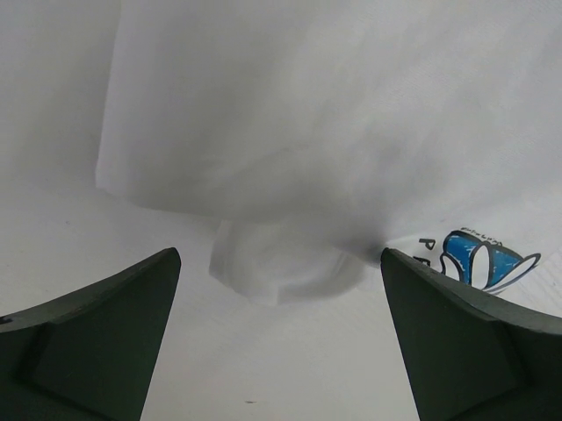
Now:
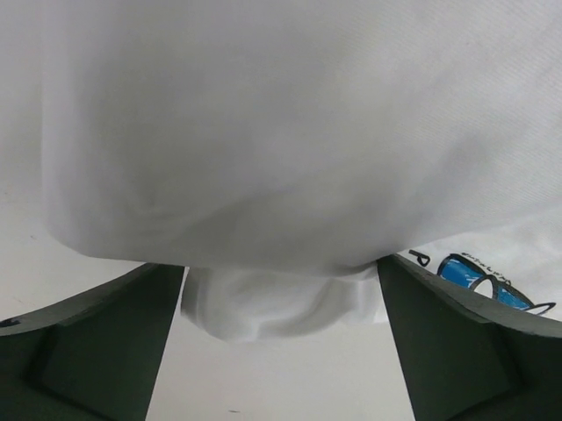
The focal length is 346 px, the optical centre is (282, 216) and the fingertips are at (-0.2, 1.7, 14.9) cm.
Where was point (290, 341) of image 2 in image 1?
[306, 308]
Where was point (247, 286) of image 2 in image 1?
[271, 245]
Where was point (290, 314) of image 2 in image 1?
[307, 279]
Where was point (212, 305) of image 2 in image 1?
[239, 262]
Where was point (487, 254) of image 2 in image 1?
[481, 223]
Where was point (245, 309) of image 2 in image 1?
[267, 269]
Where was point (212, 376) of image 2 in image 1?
[232, 361]
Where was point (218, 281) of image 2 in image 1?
[245, 239]
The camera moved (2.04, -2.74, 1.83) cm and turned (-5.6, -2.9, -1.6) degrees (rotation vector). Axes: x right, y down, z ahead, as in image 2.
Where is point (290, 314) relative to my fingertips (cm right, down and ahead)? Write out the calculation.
Same point in image 1: (307, 279)
Lens distortion: small
With the camera's turn undone = (307, 279) rotated by (5.6, 2.9, 1.6) degrees = (323, 246)
Parallax in y = 246 - 314 = -68 px
Pixels from centre = 246 - 216 = 30 px
Depth = (focal length × move down - pixels from centre × move ahead) / parallax = (346 × (-2.74) - 30 × 1.83) / (-68) = (-948.04 - 54.9) / (-68) = -1002.94 / (-68) = 14.7 cm
Right of the camera = (x - centre x) × depth / focal length = (290 - 282) × 14.7 / 346 = 0.3 cm
Down from the camera = (y - centre y) × depth / focal length = (314 - 216) × 14.7 / 346 = 4.2 cm
Offset = (right, down, depth) - fingertips = (0.3, 4.2, 14.7) - (-0.2, 1.7, 14.9) = (0.5, 2.5, -0.2) cm
Would closing now pinch that exact spot? maybe
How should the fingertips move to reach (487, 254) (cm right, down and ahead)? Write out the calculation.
Same point in image 1: (481, 223)
Lens distortion: small
With the camera's turn undone = (481, 223) rotated by (5.6, 2.9, 1.6) degrees = (506, 195)
Parallax in y = 195 - 254 = -59 px
Pixels from centre = 195 - 216 = -21 px
Depth = (focal length × move down - pixels from centre × move ahead) / parallax = (346 × (-2.74) - (-21) × 1.83) / (-59) = (-948.04 - (-38.43)) / (-59) = -909.61 / (-59) = 15.4 cm
Right of the camera = (x - centre x) × depth / focal length = (487 - 282) × 15.4 / 346 = 9.1 cm
Down from the camera = (y - centre y) × depth / focal length = (254 - 216) × 15.4 / 346 = 1.7 cm
Offset = (right, down, depth) - fingertips = (9.1, 1.7, 15.4) - (-0.2, 1.7, 14.9) = (9.3, 0.0, 0.5) cm
Would closing now pinch that exact spot? no
